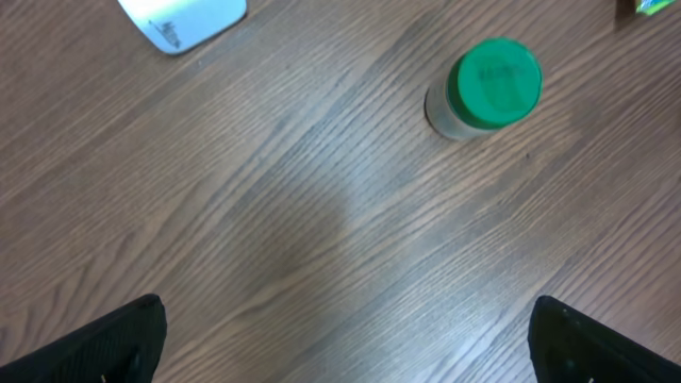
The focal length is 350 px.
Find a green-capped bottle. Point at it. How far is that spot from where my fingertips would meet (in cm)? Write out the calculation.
Where the fingertips would meet: at (338, 314), depth ≈ 9.5 cm
Green-capped bottle: at (483, 96), depth ≈ 25.6 cm
Ahead = object depth - fingertip depth = 25.6 - 9.5 = 16.1 cm
Right of the fingertips ≈ 10.6 cm
Down from the fingertips ≈ -10.5 cm
Total distance = √(ahead² + right² + down²) = √(16.1² + 10.6² + (-10.5)²) = 22.0 cm
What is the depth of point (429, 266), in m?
0.341
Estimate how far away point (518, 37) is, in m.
0.342
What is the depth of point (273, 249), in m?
0.333
